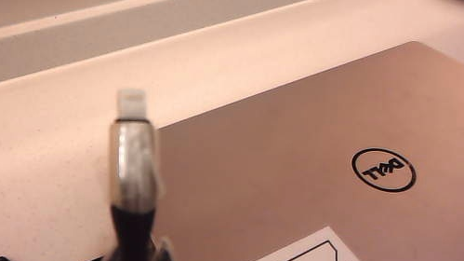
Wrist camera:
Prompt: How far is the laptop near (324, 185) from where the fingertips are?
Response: ~22 cm

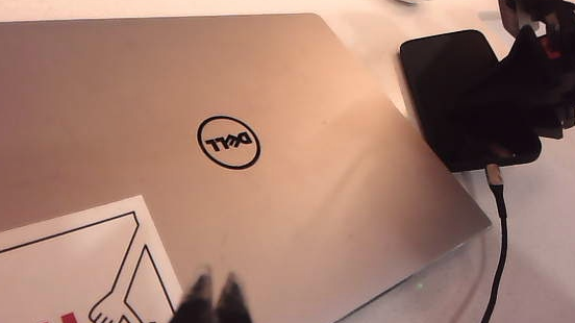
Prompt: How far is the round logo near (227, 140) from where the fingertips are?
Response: ~19 cm

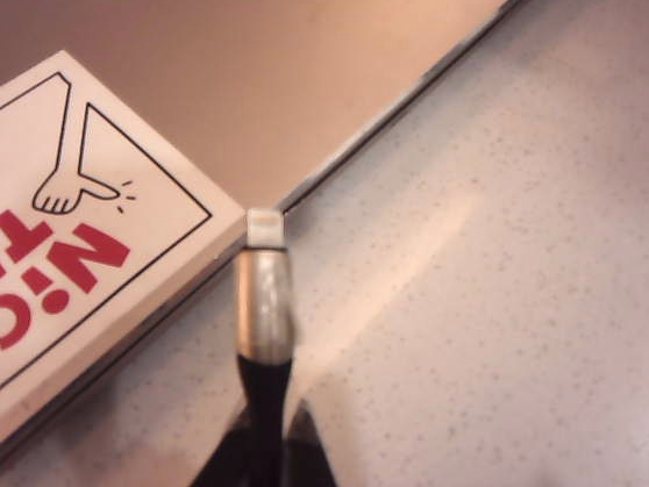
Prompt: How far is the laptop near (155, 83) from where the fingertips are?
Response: ~12 cm

